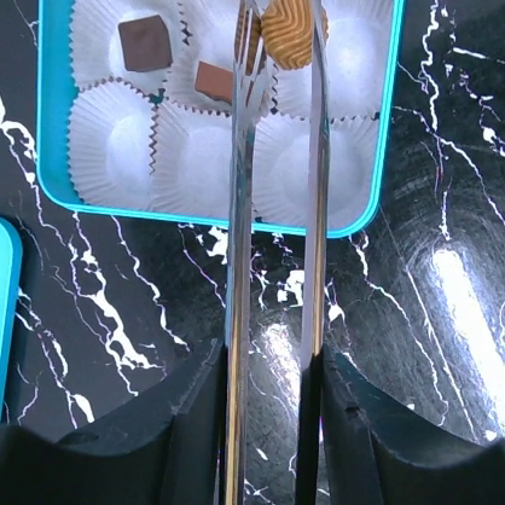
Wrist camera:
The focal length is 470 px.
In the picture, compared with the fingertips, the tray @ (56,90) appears higher.
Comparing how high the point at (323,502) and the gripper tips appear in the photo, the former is lower.
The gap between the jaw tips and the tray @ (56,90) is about 22 centimeters.
